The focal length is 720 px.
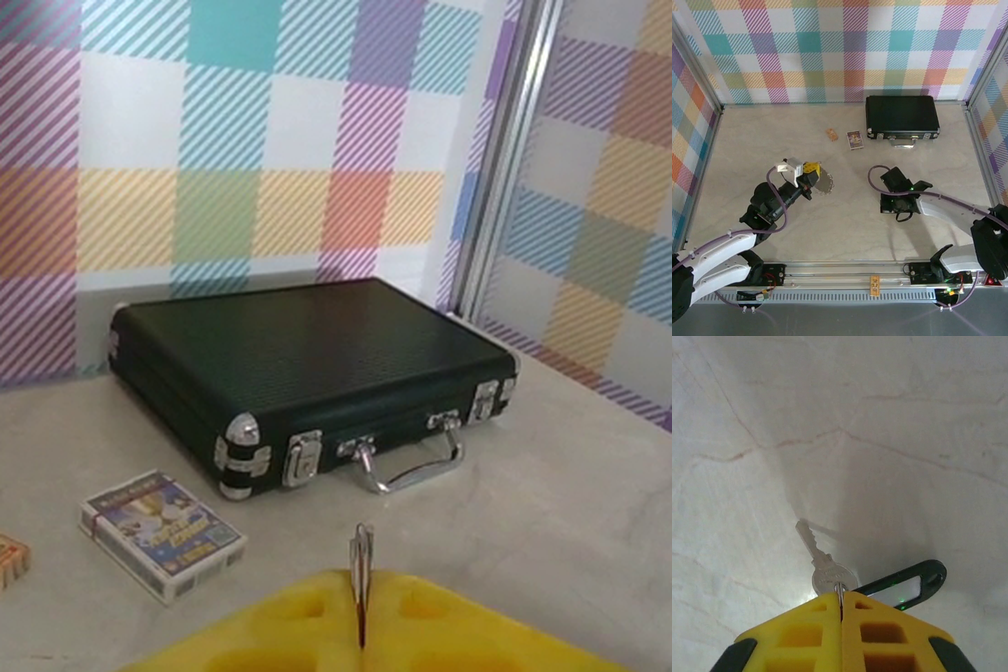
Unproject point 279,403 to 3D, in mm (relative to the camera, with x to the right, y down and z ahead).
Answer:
(-37, 45, 480)

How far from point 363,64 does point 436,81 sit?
0.361 ft

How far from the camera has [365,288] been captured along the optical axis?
0.723m

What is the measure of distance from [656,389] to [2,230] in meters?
0.669

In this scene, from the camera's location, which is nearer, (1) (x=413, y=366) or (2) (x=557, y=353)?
(1) (x=413, y=366)

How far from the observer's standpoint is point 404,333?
0.630 meters

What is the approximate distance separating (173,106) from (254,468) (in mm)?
316

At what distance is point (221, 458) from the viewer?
46.9cm

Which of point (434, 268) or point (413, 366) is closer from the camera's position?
point (413, 366)

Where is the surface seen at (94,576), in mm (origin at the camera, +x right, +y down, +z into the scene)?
(-137, 136, 404)

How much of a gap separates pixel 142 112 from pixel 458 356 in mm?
327

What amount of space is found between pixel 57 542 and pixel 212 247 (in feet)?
1.088

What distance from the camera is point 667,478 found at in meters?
0.613

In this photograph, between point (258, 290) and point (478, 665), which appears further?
point (258, 290)

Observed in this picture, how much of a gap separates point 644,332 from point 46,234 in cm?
61.9

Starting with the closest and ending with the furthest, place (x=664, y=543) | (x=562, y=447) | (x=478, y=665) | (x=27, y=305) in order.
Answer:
(x=478, y=665)
(x=664, y=543)
(x=27, y=305)
(x=562, y=447)

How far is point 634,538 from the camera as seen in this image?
1.719 ft

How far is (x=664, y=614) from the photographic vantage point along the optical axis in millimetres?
451

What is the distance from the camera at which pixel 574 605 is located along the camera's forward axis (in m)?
0.446

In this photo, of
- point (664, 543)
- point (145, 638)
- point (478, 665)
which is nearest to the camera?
point (478, 665)

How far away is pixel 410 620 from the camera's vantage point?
0.077 meters

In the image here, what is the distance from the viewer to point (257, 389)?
0.494m

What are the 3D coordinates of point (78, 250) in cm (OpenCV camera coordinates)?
(-21.1, -7.0, 59.5)
